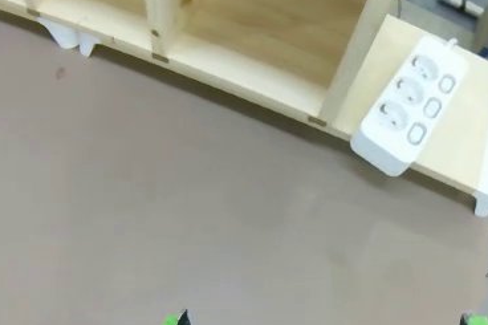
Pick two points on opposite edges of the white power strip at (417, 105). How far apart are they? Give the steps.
True size ≈ 6.9 cm
Opposite edges: (387, 85), (439, 120)
Apparent size = √((439 − 387)² + (120 − 85)²) = 63 px
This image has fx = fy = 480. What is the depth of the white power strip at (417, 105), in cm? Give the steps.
Distance from the camera = focal length × true size / apparent size = 480 × 6.9 / 63 = 52.6 cm
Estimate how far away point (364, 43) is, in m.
0.380
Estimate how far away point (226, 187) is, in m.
0.540
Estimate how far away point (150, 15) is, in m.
0.443
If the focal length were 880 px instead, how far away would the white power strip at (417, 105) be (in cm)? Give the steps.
Distance from the camera = focal length × true size / apparent size = 880 × 6.9 / 63 = 96.4 cm
